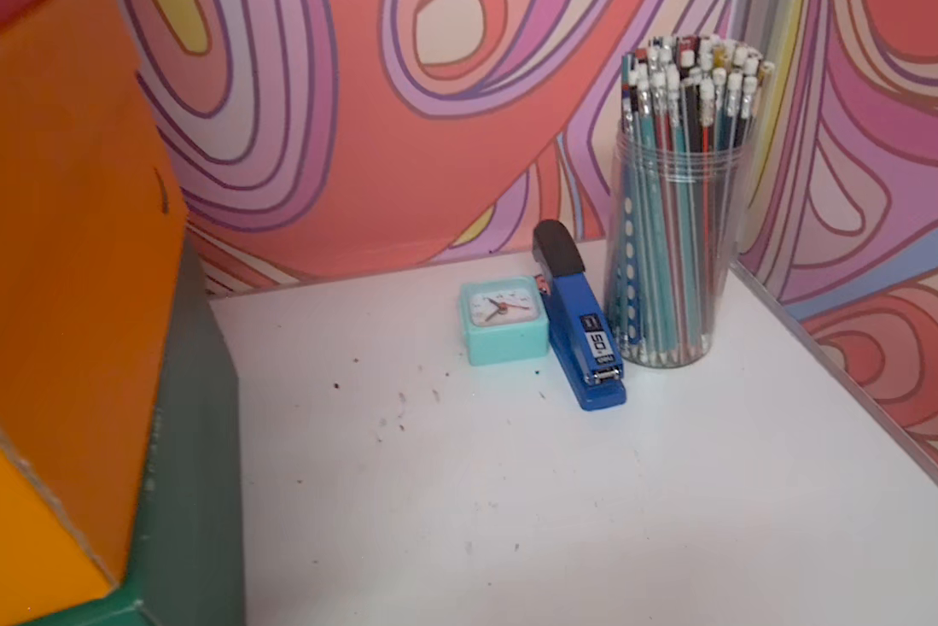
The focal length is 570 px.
Side to side, the width of the small teal square clock at (504, 316) is about 6.4 cm.
distance from the small teal square clock at (504, 316) to the blue stapler at (579, 330) is roughly 6.1 cm
The pen cup at (675, 188) sits 34.3 cm from the camera.
